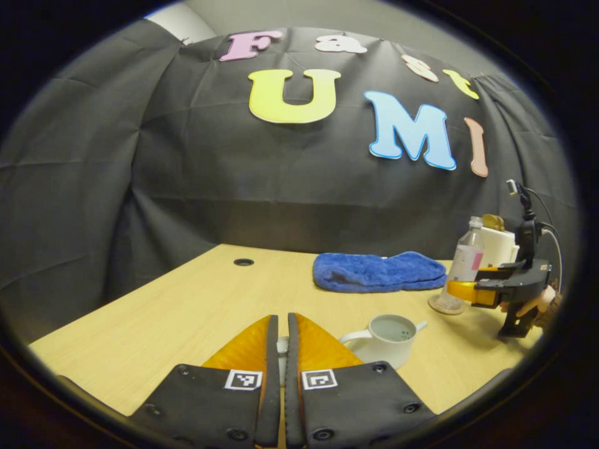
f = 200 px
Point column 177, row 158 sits 58 cm from the camera.
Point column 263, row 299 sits 35 cm from the camera.
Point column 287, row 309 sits 32 cm from the camera.
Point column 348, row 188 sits 61 cm from the camera.
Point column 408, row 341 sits 15 cm from the camera.
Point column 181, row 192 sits 60 cm from the camera.
